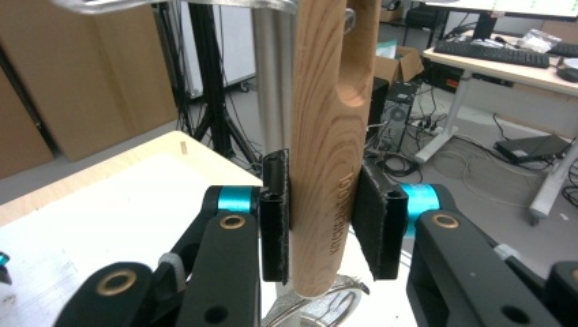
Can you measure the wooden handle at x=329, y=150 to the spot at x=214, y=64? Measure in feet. 4.8 feet
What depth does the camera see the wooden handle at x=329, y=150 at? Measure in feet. 0.3 feet
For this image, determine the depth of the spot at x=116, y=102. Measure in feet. 5.9 feet
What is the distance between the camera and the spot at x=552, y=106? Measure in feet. 4.8 feet
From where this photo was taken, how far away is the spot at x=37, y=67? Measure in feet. 4.7 feet
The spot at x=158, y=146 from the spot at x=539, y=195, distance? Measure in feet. 5.6 feet
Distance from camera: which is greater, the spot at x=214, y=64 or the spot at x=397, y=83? The spot at x=397, y=83
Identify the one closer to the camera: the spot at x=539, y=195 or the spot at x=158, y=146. The spot at x=158, y=146
